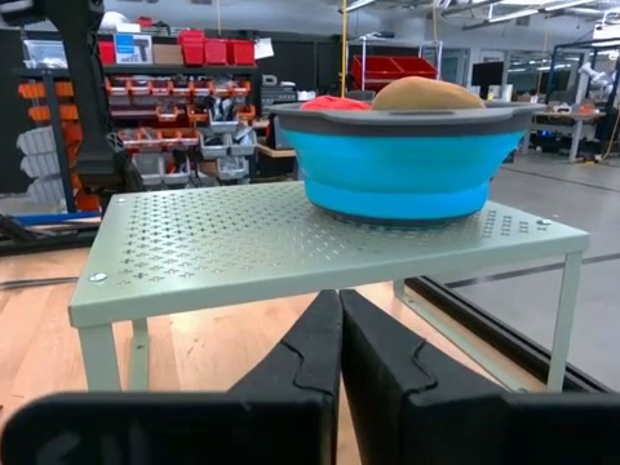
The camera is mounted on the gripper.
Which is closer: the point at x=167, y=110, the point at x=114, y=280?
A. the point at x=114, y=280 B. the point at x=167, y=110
A
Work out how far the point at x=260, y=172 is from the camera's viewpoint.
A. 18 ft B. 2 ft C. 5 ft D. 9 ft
D
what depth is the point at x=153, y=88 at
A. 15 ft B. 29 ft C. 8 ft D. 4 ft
C
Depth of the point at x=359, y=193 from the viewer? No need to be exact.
1 ft
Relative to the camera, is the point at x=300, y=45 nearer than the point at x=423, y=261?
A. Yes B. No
B
